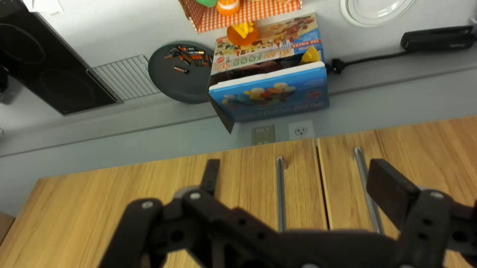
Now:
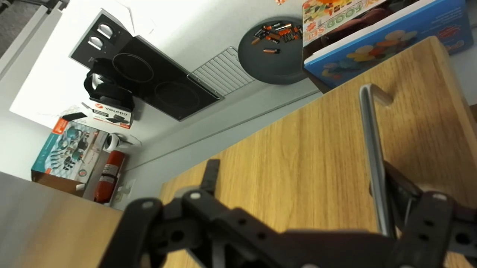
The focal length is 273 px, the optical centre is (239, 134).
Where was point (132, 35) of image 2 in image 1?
[29, 9]
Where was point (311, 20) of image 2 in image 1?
[221, 55]
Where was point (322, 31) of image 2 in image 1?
[229, 66]
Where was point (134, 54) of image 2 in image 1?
[24, 30]
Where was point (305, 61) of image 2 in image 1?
[210, 88]
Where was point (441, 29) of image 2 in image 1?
[310, 90]
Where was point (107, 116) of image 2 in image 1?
out of view
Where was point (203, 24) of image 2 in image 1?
[118, 25]
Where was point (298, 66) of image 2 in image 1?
[203, 90]
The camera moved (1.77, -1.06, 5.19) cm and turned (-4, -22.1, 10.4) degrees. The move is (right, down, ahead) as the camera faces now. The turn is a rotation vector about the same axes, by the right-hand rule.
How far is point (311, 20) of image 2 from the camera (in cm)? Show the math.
In image 1: (221, 55)
Lens distortion: small
Without the rotation = (221, 55) rotated by (4, 22.1, -10.4) degrees = (312, 25)
Disparity in y = 25 - 20 = 5 px, too small to triangulate
Depth ≈ 63.8 cm
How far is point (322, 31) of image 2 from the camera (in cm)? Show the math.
In image 1: (229, 66)
Lens distortion: small
Without the rotation = (229, 66) rotated by (4, 22.1, -10.4) degrees = (323, 34)
Disparity in y = 34 - 31 = 3 px, too small to triangulate
Depth ≈ 59.4 cm
